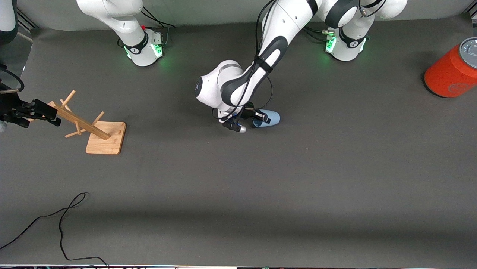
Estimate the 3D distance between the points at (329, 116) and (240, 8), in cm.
71.3
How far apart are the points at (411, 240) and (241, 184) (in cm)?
68.4
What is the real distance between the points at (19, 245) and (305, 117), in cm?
132.1
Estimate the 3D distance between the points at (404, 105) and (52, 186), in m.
1.625
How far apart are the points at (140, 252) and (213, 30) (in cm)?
111.5
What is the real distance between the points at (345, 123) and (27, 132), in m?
1.507
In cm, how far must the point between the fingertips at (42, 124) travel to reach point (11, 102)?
13.2
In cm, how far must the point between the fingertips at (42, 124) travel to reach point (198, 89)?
44.2
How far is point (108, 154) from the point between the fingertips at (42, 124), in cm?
44.7
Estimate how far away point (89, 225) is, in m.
0.998
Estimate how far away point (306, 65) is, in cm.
123.3
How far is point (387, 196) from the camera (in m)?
0.991
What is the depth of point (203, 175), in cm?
105.7
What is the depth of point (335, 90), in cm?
117.2
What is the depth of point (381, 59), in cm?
121.7
